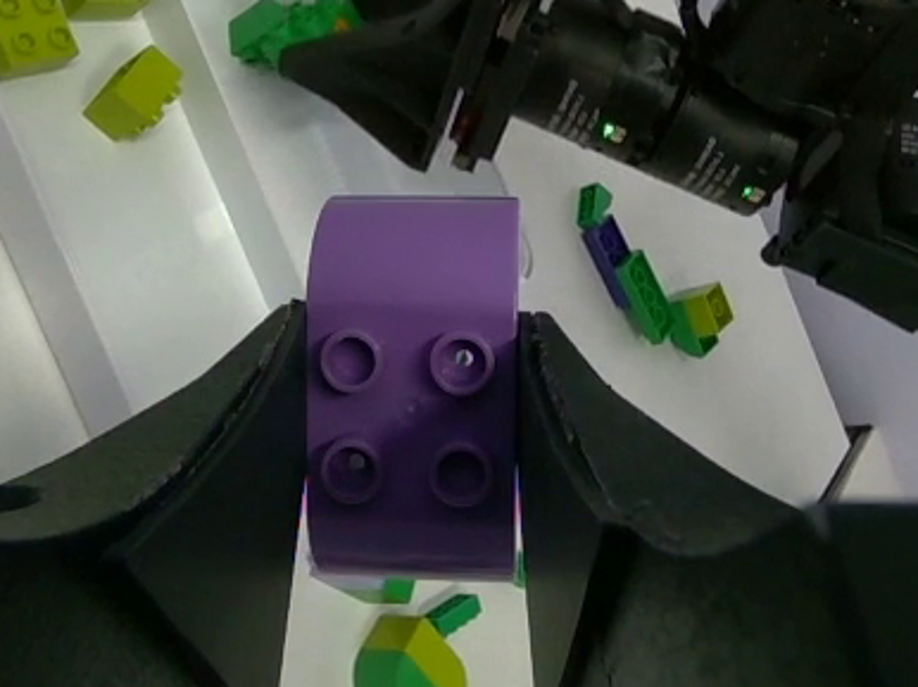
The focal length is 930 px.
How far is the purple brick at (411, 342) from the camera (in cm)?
13.9
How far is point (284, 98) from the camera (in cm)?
49.6
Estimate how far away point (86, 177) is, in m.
0.403
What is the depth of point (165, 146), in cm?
43.6
